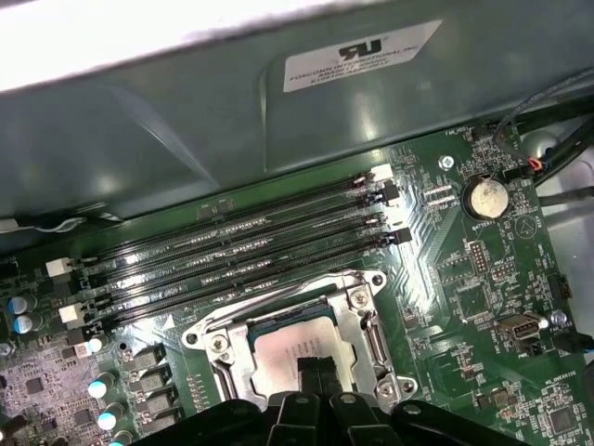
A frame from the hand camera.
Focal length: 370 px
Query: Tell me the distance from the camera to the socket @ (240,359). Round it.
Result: 0.17 m
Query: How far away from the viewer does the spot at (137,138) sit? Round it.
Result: 0.08 m
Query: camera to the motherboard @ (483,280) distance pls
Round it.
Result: 0.19 m
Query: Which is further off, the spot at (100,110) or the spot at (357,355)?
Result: The spot at (357,355)
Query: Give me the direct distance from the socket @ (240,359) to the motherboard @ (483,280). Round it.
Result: 0.13 m
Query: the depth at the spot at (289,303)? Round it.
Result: 0.18 m
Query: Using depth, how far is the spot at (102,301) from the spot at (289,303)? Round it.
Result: 0.09 m
